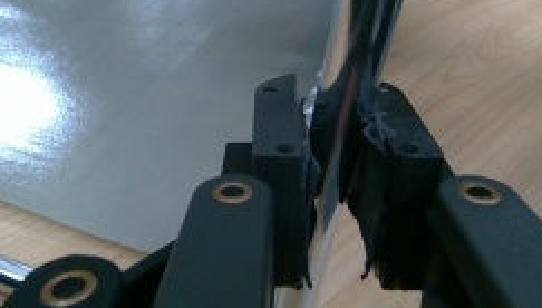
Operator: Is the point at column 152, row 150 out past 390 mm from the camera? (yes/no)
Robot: no
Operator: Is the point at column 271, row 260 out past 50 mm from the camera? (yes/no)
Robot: yes
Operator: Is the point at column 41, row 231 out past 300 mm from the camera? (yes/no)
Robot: no
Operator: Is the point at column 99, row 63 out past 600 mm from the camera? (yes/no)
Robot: no
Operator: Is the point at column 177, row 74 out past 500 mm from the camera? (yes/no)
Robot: no
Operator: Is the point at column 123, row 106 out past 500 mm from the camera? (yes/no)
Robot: no
